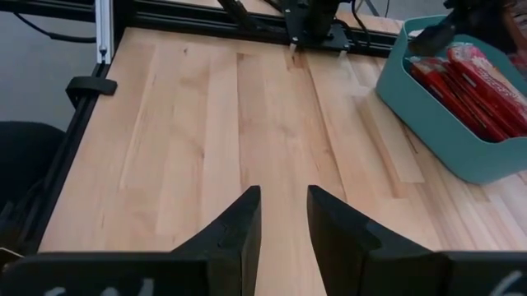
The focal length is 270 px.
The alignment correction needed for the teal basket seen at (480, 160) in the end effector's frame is 11.3 inches to the right and 3.3 inches down.
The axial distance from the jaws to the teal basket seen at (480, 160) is 9.3 inches.
